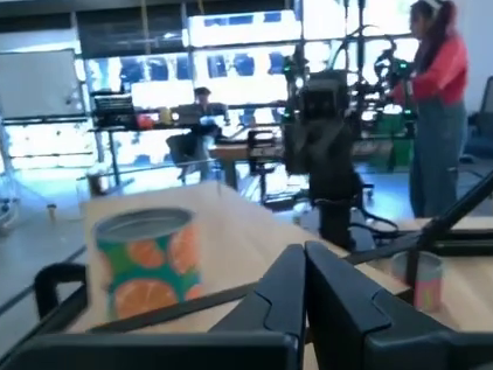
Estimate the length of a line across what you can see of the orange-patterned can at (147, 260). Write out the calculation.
Actual size ≈ 5.6 cm
Edges: (105, 268), (197, 252)
Size in the image = √((197 − 105)² + (268 − 252)²) = 93 px
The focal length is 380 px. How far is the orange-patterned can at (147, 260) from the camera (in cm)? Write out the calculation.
Depth = focal length × actual size ÷ size in the image = 380 × 5.6 ÷ 93 = 22.9 cm
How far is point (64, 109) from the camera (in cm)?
415.3
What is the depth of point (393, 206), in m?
3.129
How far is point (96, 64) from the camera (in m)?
4.462
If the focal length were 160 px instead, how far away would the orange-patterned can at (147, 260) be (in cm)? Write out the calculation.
Depth = focal length × actual size ÷ size in the image = 160 × 5.6 ÷ 93 = 9.6 cm
